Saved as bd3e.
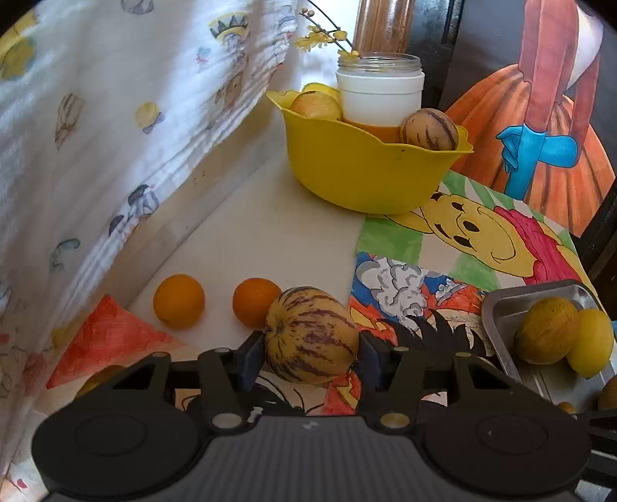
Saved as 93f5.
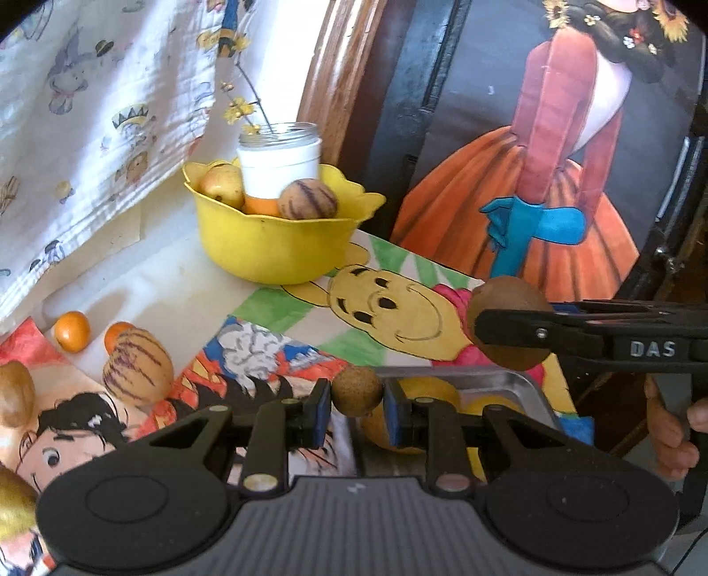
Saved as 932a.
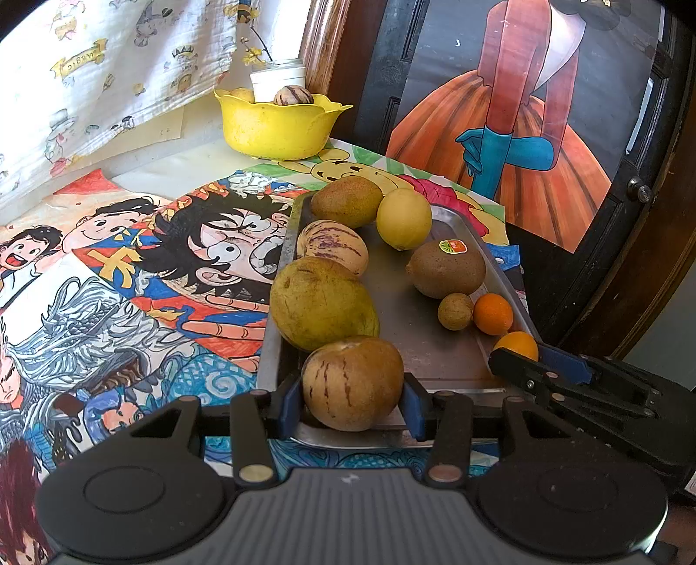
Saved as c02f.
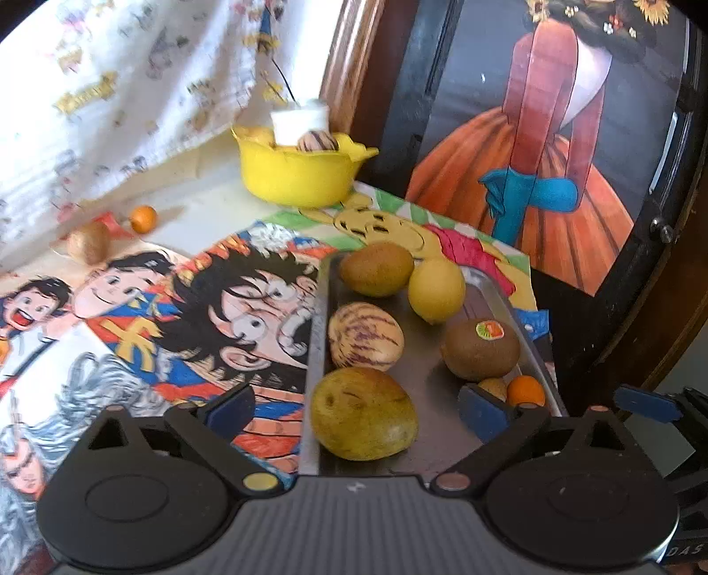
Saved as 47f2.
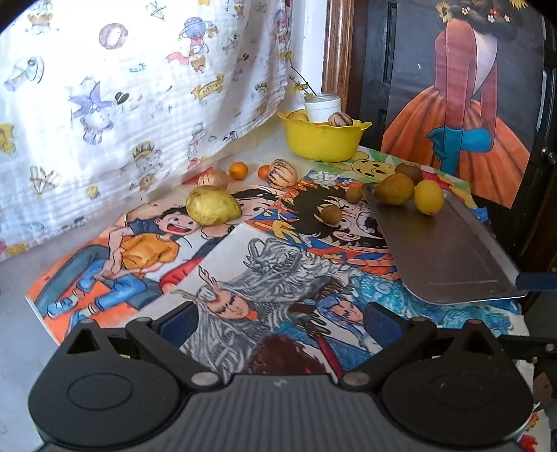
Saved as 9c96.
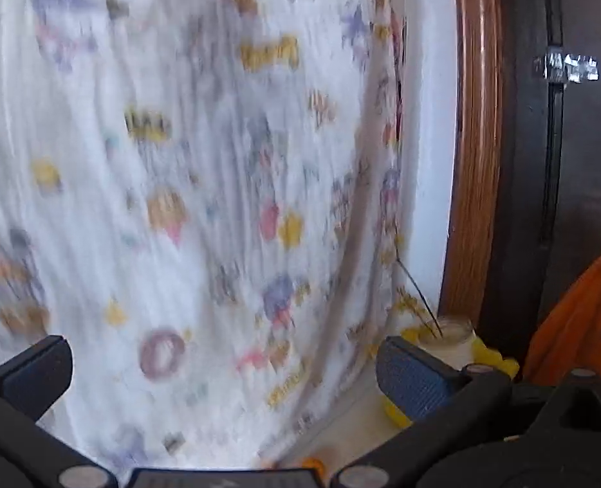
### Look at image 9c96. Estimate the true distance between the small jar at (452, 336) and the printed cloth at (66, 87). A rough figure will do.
approx 0.56 meters

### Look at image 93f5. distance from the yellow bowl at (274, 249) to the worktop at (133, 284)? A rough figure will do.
Around 0.16 meters.

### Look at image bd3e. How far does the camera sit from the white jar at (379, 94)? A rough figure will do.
Approximately 0.20 meters.

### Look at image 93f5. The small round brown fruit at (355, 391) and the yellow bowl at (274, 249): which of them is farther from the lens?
The yellow bowl.

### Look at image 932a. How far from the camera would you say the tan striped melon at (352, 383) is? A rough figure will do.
0.12 meters, roughly.

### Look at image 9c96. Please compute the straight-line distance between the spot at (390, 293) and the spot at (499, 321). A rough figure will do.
I get 0.42 meters.

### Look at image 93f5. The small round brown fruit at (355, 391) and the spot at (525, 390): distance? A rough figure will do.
Straight line: 0.23 meters.

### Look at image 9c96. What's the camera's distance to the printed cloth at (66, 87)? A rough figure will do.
Somewhere near 0.23 meters.

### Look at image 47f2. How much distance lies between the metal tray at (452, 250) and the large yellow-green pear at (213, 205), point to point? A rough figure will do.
Best guess: 0.33 meters.

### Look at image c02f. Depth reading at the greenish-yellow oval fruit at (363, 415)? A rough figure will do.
0.15 meters or so.

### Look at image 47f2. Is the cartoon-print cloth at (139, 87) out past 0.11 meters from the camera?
Yes

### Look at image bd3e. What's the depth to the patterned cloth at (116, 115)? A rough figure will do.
Looks like 0.10 meters.

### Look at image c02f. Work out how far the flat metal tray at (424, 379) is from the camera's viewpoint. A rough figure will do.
That's 0.25 meters.

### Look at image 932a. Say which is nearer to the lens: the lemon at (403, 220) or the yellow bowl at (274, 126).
The lemon.

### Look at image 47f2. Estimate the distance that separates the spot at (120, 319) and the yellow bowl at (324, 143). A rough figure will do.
roughly 0.49 meters

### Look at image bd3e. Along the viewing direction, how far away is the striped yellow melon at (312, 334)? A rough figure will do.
That's 0.13 meters.

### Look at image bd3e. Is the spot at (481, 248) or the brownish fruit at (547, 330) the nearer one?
It looks like the brownish fruit at (547, 330) is nearer.

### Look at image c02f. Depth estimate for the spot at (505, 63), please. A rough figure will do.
About 0.54 meters from the camera.

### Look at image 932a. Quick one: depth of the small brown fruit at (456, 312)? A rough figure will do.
It's 0.22 meters away.

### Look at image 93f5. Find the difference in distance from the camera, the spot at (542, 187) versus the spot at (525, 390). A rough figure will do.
Approximately 0.29 meters.

